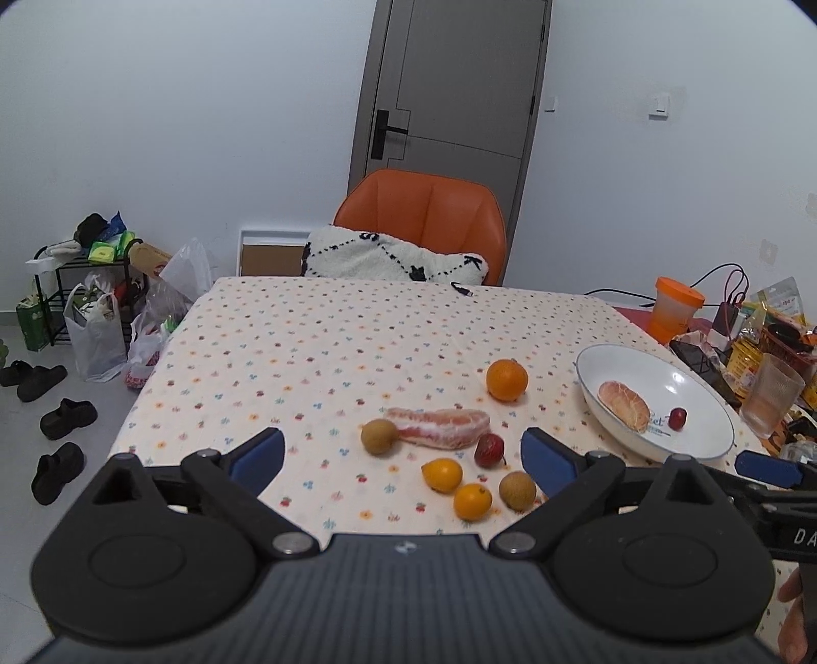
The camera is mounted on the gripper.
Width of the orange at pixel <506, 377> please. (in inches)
1.6
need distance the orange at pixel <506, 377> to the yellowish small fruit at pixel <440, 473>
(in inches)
5.2
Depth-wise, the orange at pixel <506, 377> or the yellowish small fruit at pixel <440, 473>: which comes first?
yellowish small fruit
